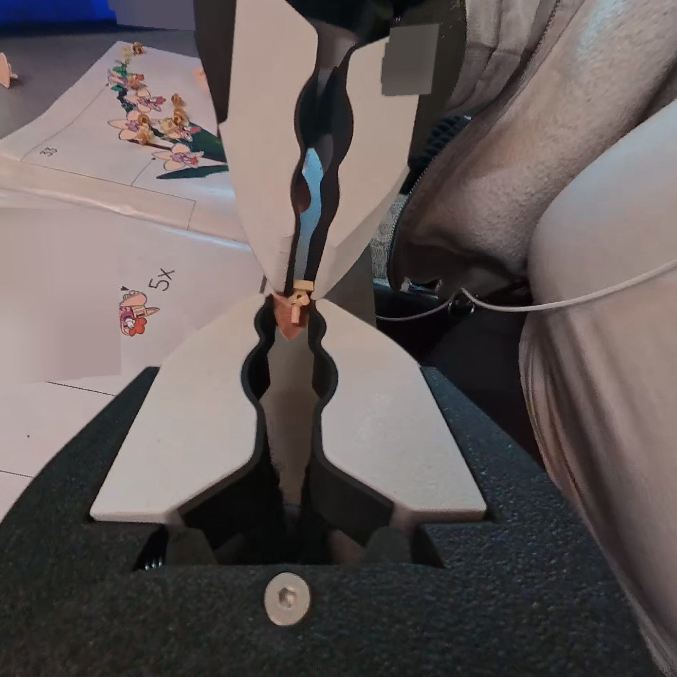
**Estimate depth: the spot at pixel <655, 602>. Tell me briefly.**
About 17.2cm.

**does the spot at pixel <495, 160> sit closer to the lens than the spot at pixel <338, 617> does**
No

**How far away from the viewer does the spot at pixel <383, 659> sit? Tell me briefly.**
About 4.7cm.

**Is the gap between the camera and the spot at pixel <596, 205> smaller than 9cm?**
No

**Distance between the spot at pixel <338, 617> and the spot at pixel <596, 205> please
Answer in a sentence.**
I'd say 22.5cm.

